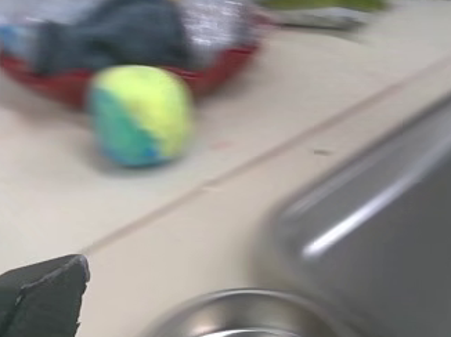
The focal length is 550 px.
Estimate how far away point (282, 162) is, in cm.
38.0
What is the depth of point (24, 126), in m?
0.44
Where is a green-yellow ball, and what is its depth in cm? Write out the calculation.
Position in the image: (139, 113)
Endpoints: (137, 66), (144, 165)
Size in pixels = sqrt((144 - 137)**2 + (165 - 66)**2) = 99 px
Real size ~ 6.5 cm
Depth = focal length * real size / size in pixels = 550 * 6.5 / 99 = 36.1 cm
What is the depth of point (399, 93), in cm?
46.4
